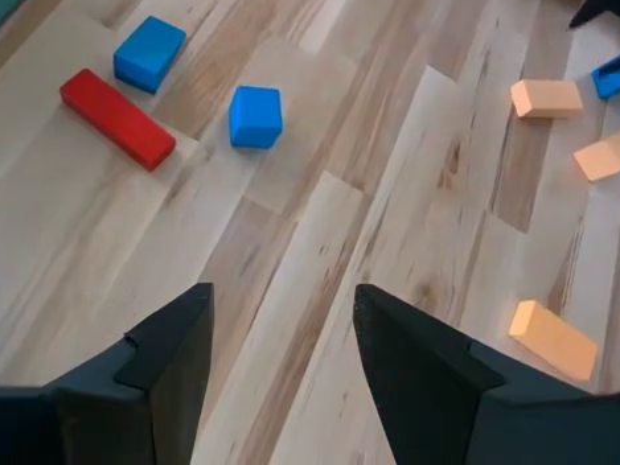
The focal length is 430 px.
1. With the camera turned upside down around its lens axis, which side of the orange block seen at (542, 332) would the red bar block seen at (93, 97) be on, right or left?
right
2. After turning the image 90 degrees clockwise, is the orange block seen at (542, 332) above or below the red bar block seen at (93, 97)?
below
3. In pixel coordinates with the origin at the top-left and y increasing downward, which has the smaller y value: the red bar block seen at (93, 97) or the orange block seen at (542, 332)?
the red bar block
